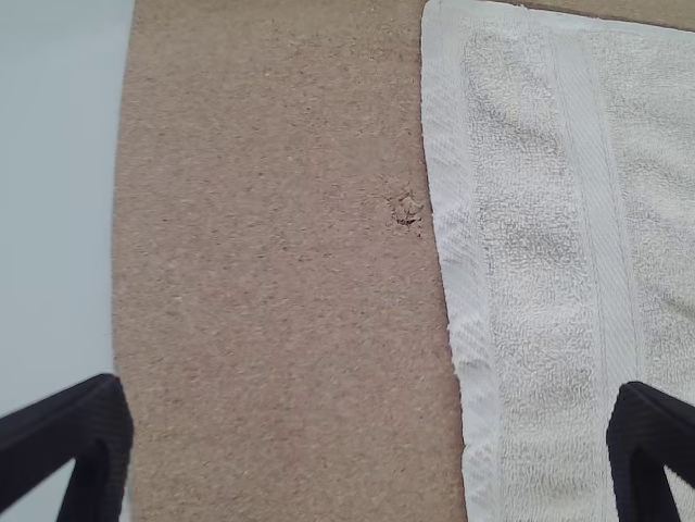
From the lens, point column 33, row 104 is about 23cm away.
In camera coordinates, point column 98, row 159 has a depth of 23cm.
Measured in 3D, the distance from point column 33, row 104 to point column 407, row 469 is 23cm.
